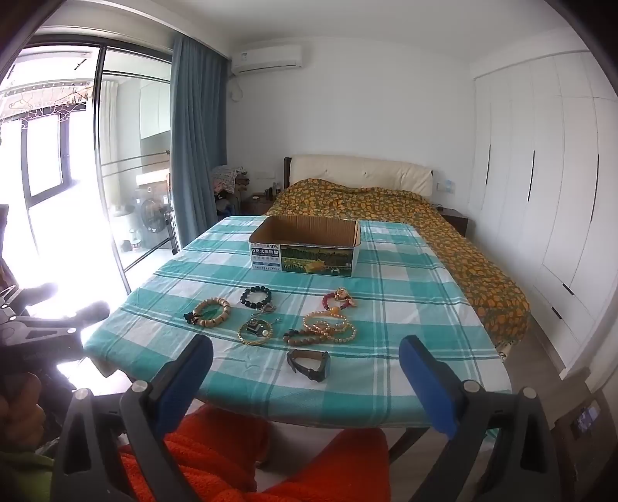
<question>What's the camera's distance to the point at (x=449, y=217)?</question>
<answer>7.6 ft</answer>
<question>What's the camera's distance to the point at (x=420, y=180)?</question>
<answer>7.7 ft</answer>
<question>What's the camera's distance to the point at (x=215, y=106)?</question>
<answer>7.2 ft</answer>
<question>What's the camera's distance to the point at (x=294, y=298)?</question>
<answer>1.7 ft</answer>
